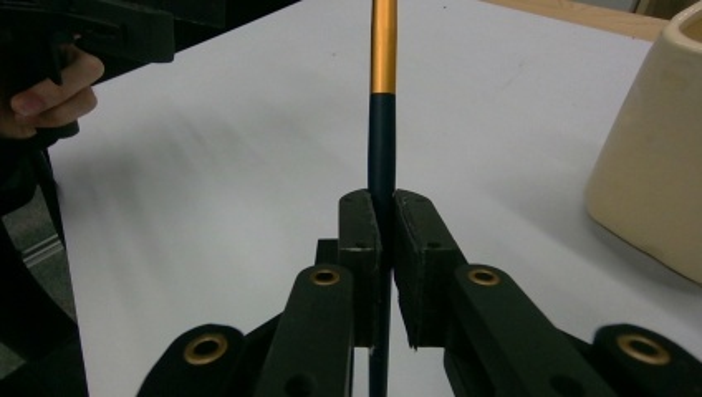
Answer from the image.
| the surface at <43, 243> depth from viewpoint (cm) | 112.2 |
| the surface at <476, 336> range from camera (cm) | 5.9 |
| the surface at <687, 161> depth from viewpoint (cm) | 14.4 |
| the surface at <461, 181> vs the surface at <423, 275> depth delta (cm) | 17.4 |
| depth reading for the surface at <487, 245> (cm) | 20.9 |
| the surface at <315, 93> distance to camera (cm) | 35.5 |
